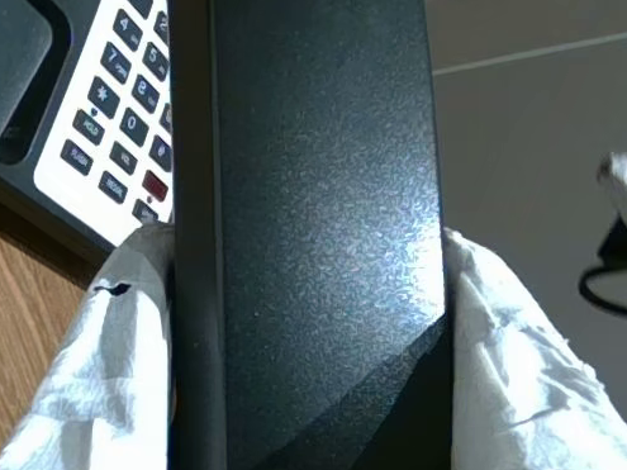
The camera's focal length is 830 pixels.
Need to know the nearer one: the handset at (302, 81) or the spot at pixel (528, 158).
handset at (302, 81)
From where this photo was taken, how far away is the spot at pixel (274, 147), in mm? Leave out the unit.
98
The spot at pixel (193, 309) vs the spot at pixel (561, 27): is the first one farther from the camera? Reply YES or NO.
NO
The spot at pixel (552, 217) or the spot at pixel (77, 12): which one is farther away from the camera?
spot at pixel (552, 217)
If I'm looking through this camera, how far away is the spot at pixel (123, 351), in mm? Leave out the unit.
83
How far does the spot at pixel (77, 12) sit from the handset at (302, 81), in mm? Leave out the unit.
211
